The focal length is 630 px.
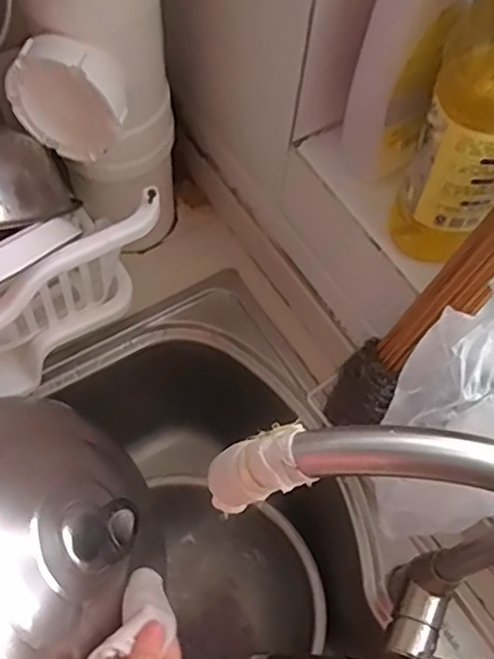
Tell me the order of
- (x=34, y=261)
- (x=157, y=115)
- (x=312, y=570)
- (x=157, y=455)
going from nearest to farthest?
(x=34, y=261), (x=157, y=115), (x=312, y=570), (x=157, y=455)

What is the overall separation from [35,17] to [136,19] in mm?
76

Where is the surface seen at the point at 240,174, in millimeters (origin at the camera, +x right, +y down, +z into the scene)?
(-9, -161, 750)

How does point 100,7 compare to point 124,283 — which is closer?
point 100,7

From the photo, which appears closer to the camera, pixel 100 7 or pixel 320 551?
pixel 100 7

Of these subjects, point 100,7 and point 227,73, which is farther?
point 227,73

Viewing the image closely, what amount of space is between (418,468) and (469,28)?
29.4 centimetres

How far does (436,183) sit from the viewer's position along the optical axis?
48.8 cm

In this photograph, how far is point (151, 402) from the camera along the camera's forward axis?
0.870 meters

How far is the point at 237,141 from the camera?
0.731 meters

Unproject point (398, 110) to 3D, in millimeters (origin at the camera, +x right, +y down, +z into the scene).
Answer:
(115, -160, 536)

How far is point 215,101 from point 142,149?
0.383ft

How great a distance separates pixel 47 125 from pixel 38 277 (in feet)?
0.475

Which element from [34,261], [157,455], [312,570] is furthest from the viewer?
[157,455]

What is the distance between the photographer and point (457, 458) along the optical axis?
0.277 meters

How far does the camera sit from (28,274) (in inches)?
20.51

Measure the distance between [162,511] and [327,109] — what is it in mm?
448

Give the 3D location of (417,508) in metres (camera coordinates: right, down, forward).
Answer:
(0.113, 0.120, 0.409)

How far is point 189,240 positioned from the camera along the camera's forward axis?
0.783 m

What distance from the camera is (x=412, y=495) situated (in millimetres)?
404

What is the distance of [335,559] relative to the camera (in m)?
0.710

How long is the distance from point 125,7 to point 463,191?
292 mm

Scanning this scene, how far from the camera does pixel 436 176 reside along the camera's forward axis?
484 millimetres
